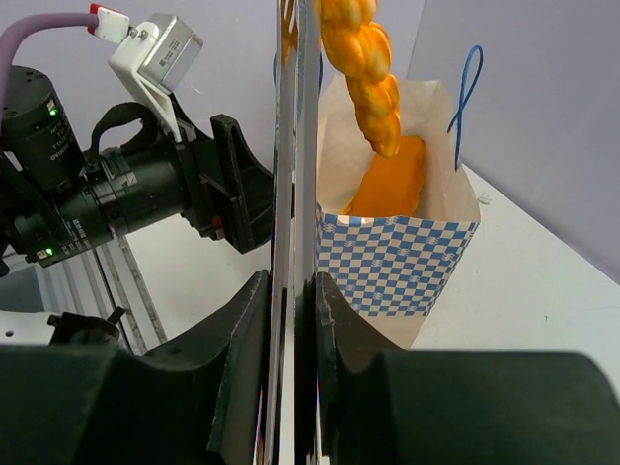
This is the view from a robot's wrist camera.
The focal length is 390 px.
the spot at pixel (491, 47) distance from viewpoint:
71 centimeters.
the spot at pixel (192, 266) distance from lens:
66 centimeters.
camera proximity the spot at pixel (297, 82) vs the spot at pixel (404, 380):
The spot at pixel (404, 380).
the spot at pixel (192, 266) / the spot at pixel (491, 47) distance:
67 centimeters.
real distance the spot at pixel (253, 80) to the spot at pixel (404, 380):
71 centimeters.
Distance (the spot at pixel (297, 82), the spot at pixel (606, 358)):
66 centimeters.
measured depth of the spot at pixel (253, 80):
68 centimeters.
